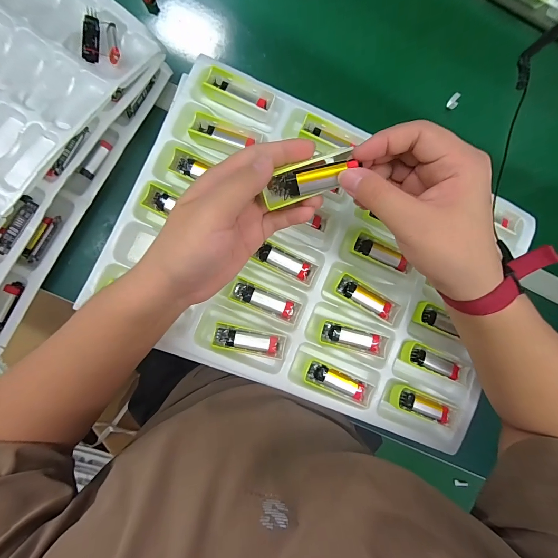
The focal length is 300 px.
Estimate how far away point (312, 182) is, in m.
0.225
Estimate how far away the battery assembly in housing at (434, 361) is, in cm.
35.8
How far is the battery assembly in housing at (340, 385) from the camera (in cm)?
34.7
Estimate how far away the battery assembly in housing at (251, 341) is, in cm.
33.8
